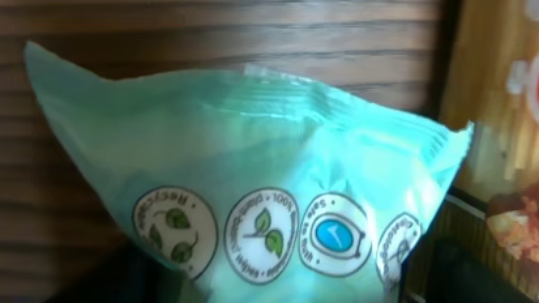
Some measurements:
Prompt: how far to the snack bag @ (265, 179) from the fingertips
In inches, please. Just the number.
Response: 1.2

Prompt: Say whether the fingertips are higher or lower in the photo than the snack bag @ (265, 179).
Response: lower

